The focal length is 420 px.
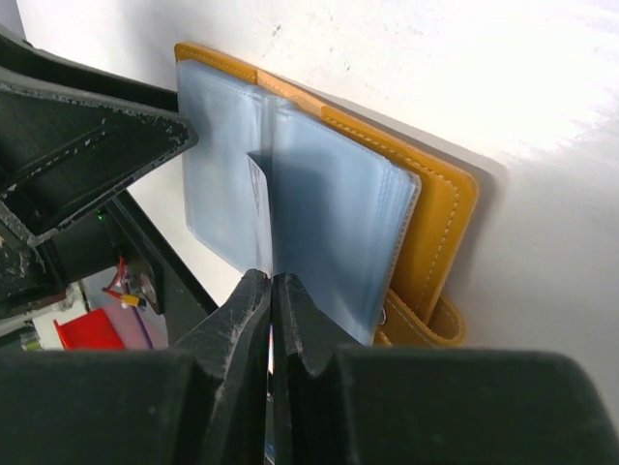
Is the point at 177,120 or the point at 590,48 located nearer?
the point at 590,48

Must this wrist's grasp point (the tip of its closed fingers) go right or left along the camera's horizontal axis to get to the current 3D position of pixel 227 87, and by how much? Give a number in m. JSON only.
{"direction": "left", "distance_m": 0.021}

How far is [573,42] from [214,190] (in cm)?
15.5

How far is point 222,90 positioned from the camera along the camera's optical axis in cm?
17.4

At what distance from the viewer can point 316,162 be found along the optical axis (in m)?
0.144

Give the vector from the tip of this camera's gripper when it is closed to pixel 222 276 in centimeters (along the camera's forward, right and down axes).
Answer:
(11.7, -4.3, 1.1)

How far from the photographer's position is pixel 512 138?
4.14 inches

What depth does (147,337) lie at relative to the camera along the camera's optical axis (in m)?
0.497

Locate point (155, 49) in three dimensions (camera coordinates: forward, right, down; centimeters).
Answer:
(22.7, -8.7, -10.3)

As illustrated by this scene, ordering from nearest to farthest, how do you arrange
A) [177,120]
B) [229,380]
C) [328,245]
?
[229,380]
[328,245]
[177,120]

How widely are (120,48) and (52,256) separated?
20.9 centimetres

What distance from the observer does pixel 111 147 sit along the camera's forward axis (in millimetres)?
170

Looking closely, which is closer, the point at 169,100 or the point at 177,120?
the point at 177,120

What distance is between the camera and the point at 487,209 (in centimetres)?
11.7

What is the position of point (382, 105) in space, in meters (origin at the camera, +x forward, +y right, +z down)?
(0.130, 0.022, -0.039)

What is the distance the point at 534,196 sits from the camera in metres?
0.106

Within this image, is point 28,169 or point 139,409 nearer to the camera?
point 139,409

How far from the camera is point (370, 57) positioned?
0.127 meters

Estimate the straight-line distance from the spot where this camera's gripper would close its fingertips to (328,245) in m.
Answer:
0.024

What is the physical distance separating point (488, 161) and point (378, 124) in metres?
0.036

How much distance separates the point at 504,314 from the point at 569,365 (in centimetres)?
9.7

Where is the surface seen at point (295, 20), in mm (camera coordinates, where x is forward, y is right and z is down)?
(143, -5, -73)

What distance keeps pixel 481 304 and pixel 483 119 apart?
0.055 metres

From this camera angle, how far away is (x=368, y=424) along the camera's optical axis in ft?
0.109

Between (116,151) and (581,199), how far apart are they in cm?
16.3

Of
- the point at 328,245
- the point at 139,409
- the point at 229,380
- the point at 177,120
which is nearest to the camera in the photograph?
the point at 139,409

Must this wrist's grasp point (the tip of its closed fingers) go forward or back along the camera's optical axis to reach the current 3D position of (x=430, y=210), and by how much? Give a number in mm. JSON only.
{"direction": "back", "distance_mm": 29}
